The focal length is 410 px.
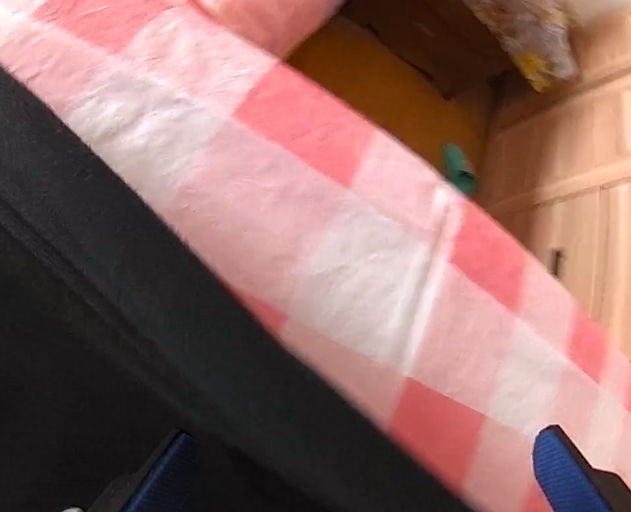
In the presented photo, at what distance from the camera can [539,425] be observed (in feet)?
0.68

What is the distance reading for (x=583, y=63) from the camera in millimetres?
978

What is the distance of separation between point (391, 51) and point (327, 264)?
121.9 centimetres

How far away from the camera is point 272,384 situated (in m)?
0.11

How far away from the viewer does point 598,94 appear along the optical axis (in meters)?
0.86

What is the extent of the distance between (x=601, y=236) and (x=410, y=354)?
0.72 m

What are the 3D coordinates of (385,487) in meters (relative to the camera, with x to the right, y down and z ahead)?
(0.020, 0.071, 0.110)

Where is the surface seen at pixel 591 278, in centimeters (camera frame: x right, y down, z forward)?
(51.7, 2.6, 64.5)

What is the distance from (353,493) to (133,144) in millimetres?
146

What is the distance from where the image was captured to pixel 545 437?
9.2 cm

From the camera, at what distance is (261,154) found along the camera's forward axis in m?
0.17

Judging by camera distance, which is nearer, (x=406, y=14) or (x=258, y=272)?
(x=258, y=272)

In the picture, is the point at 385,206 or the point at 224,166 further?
the point at 385,206

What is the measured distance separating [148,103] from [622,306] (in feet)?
2.40

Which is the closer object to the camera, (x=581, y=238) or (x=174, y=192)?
(x=174, y=192)

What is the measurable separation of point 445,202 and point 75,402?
188 millimetres

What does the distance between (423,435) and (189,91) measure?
18.5 centimetres

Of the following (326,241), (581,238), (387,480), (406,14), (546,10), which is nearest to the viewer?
(387,480)

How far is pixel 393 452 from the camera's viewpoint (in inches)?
4.44

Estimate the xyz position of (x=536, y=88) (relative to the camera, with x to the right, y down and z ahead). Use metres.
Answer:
(0.611, -0.512, 0.991)

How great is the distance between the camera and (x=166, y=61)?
0.510 feet

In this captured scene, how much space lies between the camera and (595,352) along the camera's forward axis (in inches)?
9.66

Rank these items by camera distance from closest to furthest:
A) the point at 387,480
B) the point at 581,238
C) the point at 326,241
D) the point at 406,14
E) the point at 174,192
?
the point at 387,480
the point at 174,192
the point at 326,241
the point at 581,238
the point at 406,14
